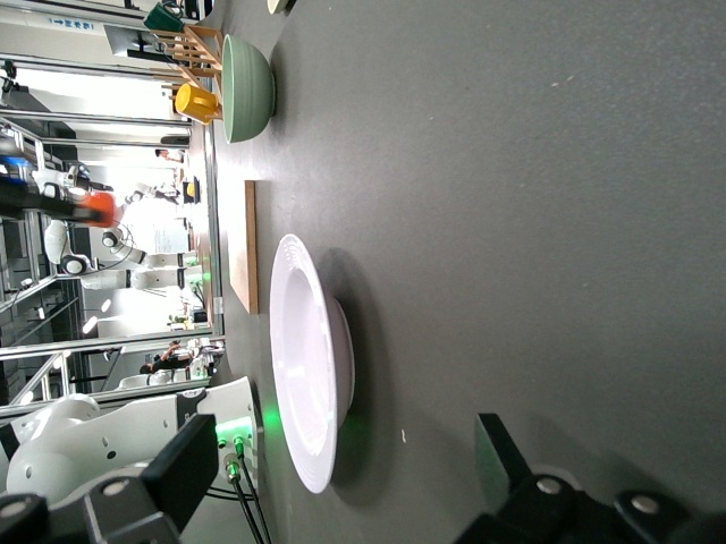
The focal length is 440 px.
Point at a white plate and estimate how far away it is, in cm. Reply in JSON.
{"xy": [309, 325], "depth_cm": 42.4}
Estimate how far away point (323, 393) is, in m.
0.388
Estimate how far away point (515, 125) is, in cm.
17.1
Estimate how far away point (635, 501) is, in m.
0.096
